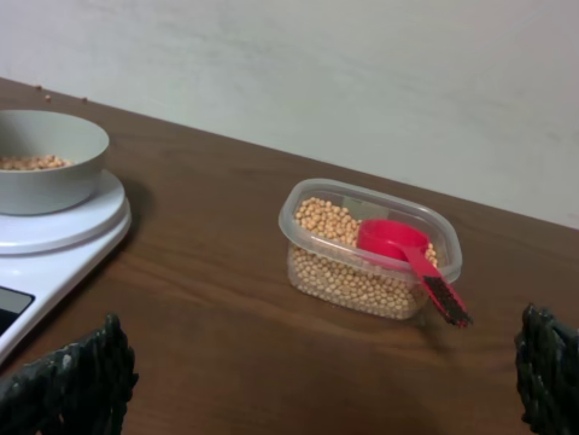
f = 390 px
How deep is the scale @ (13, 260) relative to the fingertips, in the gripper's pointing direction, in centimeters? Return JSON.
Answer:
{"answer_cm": 17.4}
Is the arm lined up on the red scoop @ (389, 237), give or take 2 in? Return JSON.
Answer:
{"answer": false}
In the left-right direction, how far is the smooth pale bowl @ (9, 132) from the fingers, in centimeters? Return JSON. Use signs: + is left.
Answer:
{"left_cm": 27.7}
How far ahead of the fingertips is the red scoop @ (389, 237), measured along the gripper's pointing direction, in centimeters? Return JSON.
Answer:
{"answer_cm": 24.4}
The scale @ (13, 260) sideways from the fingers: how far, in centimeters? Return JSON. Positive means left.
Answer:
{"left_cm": 22.6}
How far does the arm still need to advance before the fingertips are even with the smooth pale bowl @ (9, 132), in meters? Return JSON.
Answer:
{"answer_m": 0.272}
